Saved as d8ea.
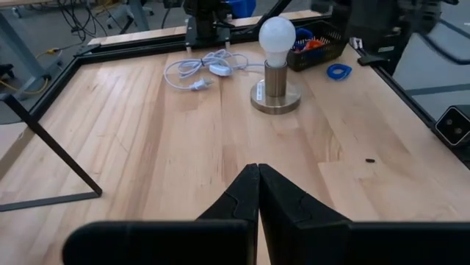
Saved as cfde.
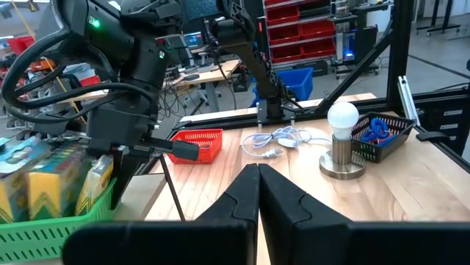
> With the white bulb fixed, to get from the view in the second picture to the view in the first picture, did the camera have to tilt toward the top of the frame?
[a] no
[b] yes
a
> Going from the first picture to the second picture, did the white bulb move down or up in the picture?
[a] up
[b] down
b
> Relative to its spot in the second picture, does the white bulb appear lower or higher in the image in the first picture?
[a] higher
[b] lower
a
